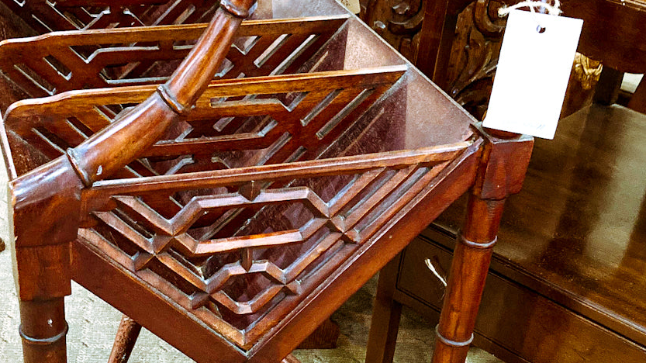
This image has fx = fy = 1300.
(1) I want to know how far the white paper price tag at column 533, row 73 is from the camera. Reply in plain English.
Solution: I'd estimate 92.9 centimeters.
(2) I want to know how far the spot at column 457, row 143 is from the camera. Reply in plain English.
Solution: I'd estimate 96.5 centimeters.
(3) I want to know how far the spot at column 606, row 175 is from the camera. Reply in plain English.
Solution: I'd estimate 131.5 centimeters.
(4) I want to know how far the spot at column 334, row 141 is from the camera. Reply in plain English.
Solution: I'd estimate 110.4 centimeters.
(5) I want to know how far the spot at column 518, row 116 is from the camera. Reply in plain English.
Solution: I'd estimate 94.4 centimeters.
(6) How distant is the white paper price tag at column 533, row 73 from the spot at column 457, row 143? Reply in plain English.
Solution: 7.7 centimeters
